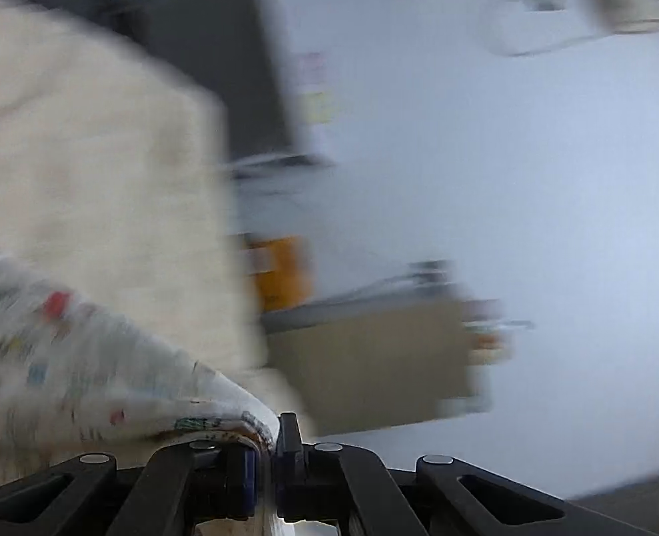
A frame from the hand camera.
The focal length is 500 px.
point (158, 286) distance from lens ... 0.86 metres
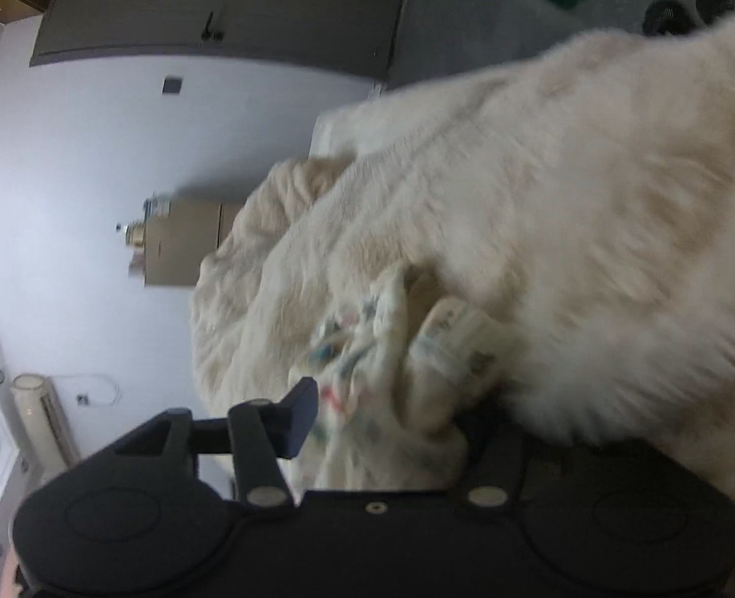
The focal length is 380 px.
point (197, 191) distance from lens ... 1.76 metres
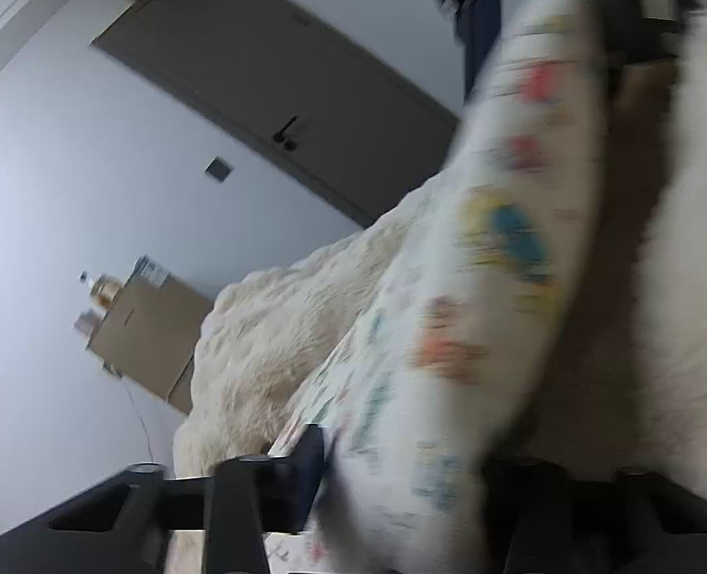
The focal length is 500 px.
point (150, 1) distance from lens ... 2.23 metres
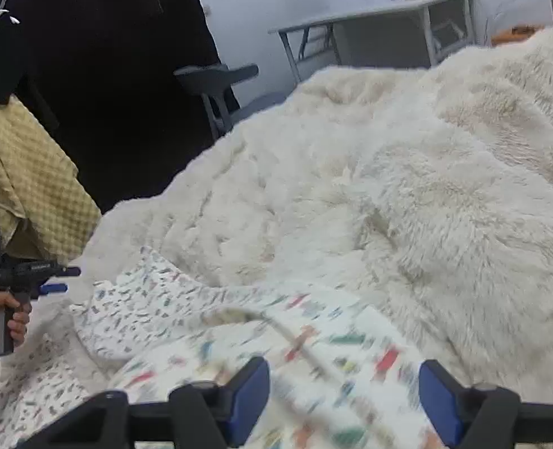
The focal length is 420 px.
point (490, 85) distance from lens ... 0.39 metres
